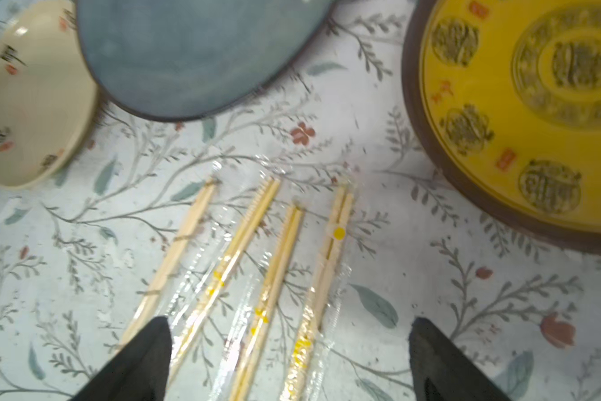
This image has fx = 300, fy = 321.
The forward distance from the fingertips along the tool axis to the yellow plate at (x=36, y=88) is 8.0 in.
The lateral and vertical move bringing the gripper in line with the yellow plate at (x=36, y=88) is 9.0 in to the left and 1.0 in up.
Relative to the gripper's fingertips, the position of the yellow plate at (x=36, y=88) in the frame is higher.
